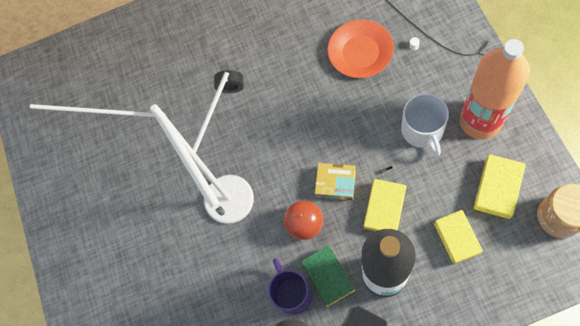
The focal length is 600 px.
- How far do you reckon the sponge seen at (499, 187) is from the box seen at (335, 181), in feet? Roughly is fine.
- 1ft
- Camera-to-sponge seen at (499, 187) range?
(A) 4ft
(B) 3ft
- (A) 4ft
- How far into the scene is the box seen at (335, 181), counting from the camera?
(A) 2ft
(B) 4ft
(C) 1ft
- (B) 4ft
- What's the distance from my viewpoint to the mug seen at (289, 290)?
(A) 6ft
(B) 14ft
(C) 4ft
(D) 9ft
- (C) 4ft
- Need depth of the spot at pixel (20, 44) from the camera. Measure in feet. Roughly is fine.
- 5ft
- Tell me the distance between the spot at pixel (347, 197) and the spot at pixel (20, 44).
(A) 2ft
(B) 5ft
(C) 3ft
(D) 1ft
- (C) 3ft
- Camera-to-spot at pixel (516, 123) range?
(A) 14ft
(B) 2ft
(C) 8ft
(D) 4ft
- (D) 4ft
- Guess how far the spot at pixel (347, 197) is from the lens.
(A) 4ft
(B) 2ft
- (A) 4ft
